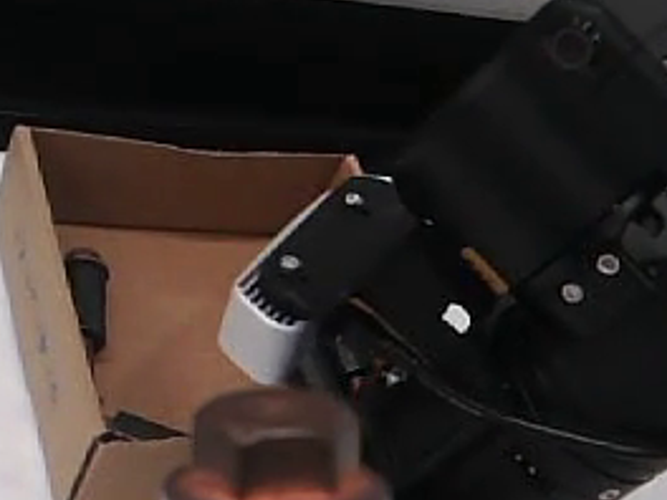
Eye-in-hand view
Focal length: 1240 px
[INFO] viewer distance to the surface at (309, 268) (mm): 292
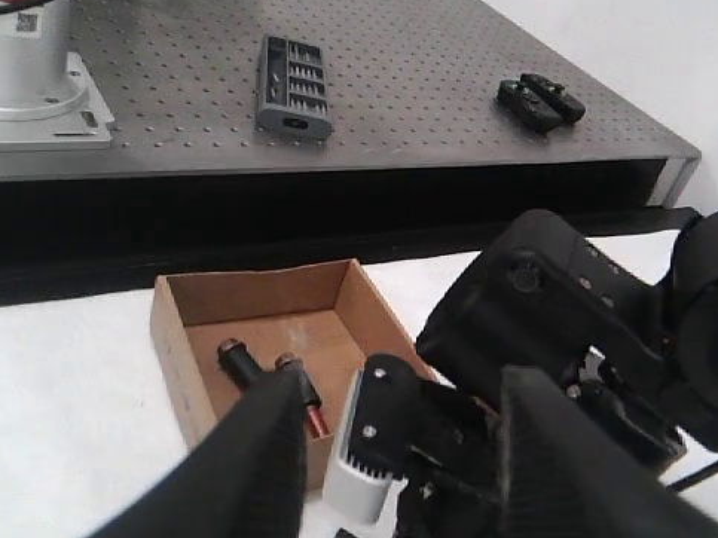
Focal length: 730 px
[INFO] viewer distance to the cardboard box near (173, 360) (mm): 469
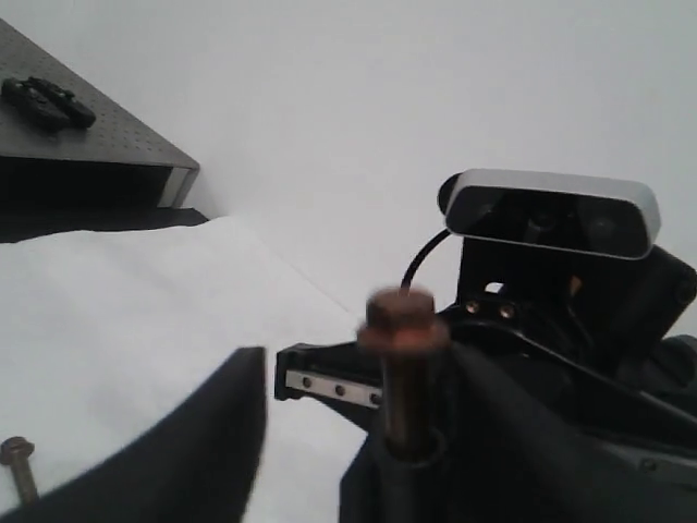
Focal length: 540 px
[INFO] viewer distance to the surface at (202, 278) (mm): 660
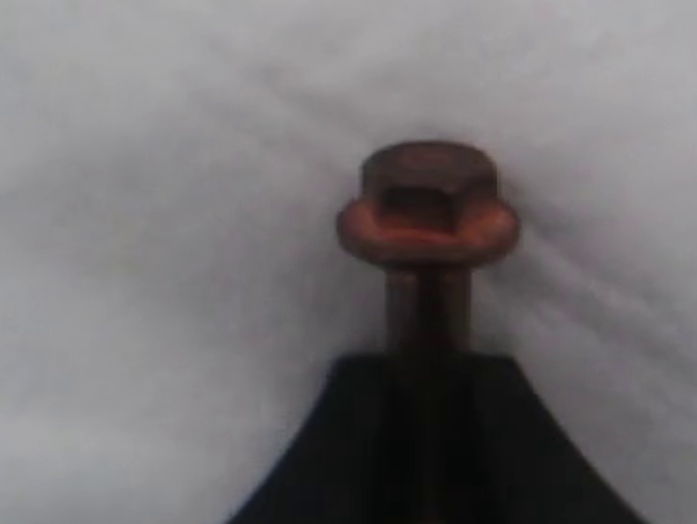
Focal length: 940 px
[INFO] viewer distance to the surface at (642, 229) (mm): 122
